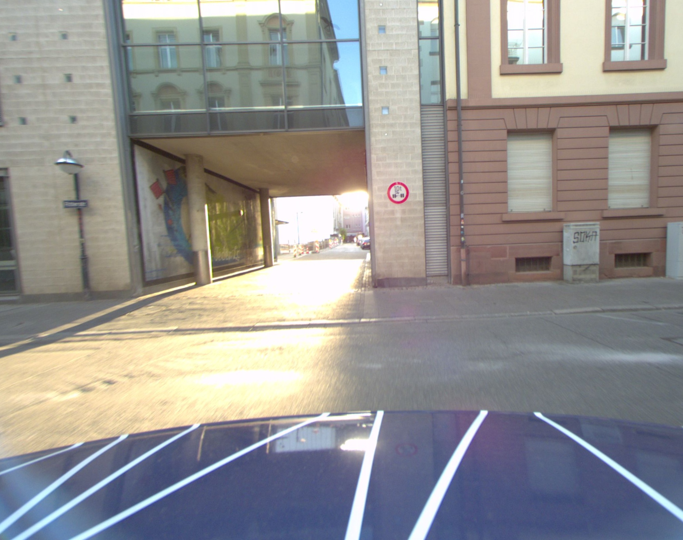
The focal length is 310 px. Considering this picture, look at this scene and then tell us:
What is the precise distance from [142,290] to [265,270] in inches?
304

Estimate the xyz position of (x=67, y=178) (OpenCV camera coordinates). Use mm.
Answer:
(-6400, -2187, 8146)

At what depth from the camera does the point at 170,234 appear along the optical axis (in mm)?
10289

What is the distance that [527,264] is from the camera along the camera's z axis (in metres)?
7.46

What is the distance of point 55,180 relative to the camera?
8.59m

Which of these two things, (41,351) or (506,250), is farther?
(506,250)

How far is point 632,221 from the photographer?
22.9 feet

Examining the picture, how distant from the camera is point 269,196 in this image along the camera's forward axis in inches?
679

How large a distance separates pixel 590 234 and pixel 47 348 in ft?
37.8

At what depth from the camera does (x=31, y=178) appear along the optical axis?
340 inches

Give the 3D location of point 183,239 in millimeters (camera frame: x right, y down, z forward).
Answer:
(-5104, -1021, 10937)

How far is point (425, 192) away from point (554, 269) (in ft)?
13.1

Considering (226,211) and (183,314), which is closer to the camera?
(183,314)

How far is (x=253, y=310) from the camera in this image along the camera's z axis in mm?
7268

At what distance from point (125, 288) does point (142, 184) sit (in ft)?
9.28

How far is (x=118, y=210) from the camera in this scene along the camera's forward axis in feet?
27.9

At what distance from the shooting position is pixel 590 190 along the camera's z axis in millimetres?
7077

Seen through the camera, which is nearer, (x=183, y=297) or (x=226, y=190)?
(x=183, y=297)

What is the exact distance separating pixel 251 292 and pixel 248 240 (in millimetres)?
7251

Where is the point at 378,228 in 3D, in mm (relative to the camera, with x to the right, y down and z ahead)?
(1019, -1069, 7842)

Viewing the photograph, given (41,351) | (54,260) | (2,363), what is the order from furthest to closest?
(54,260), (41,351), (2,363)

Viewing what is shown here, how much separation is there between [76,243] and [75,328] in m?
2.78

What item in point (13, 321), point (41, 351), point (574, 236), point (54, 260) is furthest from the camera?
point (54, 260)
